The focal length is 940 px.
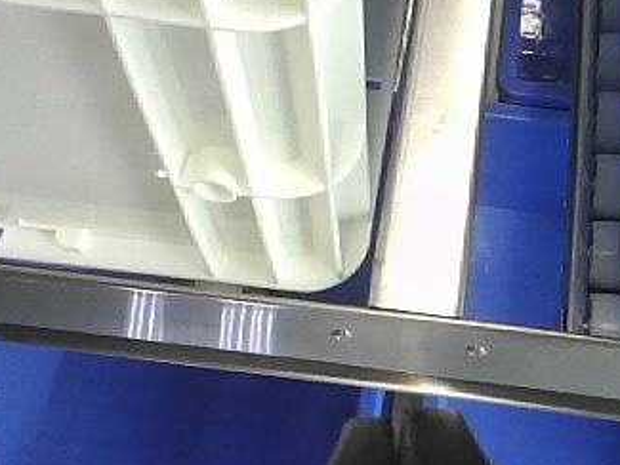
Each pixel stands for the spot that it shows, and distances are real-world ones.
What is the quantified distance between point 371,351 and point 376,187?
0.250 feet

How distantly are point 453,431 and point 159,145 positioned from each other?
0.709 ft

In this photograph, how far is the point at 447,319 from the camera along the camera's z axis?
387mm

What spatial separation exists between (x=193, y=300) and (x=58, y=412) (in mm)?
525

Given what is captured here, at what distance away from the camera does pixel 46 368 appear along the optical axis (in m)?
0.873

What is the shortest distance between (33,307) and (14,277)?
0.050 feet

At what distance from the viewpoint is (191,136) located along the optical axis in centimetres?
31.2

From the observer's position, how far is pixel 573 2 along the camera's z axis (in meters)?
0.517

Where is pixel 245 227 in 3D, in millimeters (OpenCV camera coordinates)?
(-24, -2, 360)

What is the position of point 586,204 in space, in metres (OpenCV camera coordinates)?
(0.130, -0.013, 0.427)

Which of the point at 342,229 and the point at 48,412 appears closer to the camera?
the point at 342,229

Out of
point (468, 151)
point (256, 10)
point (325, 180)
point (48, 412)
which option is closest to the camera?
point (256, 10)

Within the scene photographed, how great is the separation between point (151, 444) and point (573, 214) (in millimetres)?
557

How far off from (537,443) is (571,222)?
48.8 cm

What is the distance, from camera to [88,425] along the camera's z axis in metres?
0.871

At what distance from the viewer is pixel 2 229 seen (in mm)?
408

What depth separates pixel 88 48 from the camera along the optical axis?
284 mm

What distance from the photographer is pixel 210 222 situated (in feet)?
1.184

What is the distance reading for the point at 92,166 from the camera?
355 mm

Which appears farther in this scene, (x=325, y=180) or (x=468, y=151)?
(x=468, y=151)

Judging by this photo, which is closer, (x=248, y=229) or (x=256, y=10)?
(x=256, y=10)

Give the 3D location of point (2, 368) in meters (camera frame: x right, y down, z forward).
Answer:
(-0.252, 0.113, 0.811)

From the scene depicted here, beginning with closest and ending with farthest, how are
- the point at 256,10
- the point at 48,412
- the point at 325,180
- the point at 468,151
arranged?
the point at 256,10
the point at 325,180
the point at 468,151
the point at 48,412
